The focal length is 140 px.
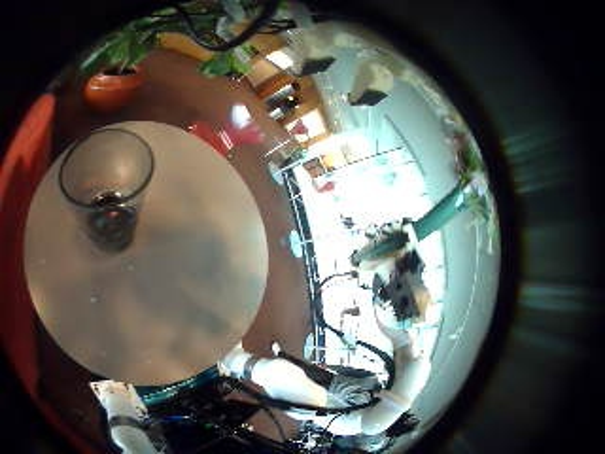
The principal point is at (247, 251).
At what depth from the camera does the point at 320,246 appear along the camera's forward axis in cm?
297.7

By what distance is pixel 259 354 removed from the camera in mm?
1562

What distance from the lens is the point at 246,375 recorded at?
1.264 feet

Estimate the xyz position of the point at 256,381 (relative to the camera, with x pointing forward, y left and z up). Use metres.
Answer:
(0.354, -0.031, -0.421)

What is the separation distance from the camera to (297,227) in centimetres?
315.8

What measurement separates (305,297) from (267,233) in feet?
5.58

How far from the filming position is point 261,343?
1631 millimetres

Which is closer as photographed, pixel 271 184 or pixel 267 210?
pixel 267 210

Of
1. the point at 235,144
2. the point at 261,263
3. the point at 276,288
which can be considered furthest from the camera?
the point at 276,288

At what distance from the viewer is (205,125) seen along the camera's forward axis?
1.04m

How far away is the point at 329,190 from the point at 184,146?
106.75 inches

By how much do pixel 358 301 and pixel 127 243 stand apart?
337.5 cm

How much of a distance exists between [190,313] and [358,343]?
44.9cm

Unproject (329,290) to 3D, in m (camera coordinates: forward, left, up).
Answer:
(2.778, -1.827, -0.855)

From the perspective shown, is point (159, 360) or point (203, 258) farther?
point (203, 258)

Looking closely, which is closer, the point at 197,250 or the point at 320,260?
the point at 197,250

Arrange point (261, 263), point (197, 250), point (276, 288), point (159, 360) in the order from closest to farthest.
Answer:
1. point (159, 360)
2. point (197, 250)
3. point (261, 263)
4. point (276, 288)

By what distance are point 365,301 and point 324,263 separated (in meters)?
1.22

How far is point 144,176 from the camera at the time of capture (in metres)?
0.14

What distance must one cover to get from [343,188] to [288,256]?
2778mm

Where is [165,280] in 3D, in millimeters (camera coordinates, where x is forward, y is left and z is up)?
(342, 217, -79)

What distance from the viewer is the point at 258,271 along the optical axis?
0.62 metres

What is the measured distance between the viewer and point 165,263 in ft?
1.15
